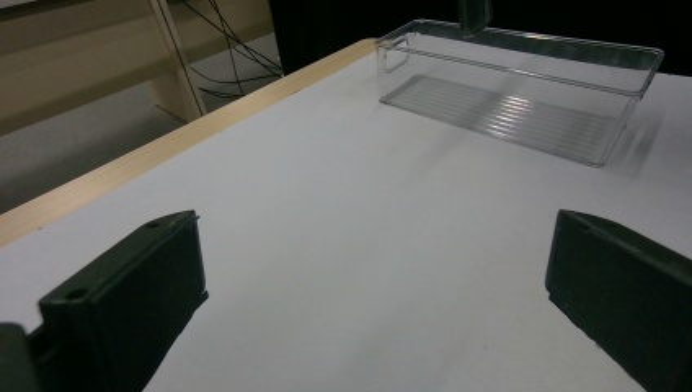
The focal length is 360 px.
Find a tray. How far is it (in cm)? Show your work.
Pixel: (539, 90)
Edges: (378, 76), (634, 108)
Span in the image = √((634 − 378)² + (108 − 76)²) = 258 px
Real span ≈ 25.5 cm
Distance from the camera = focal length × real span ÷ span in the image = 360 × 25.5 ÷ 258 = 35.6 cm
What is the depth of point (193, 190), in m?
0.35
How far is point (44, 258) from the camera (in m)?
0.29
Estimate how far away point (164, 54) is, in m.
1.50
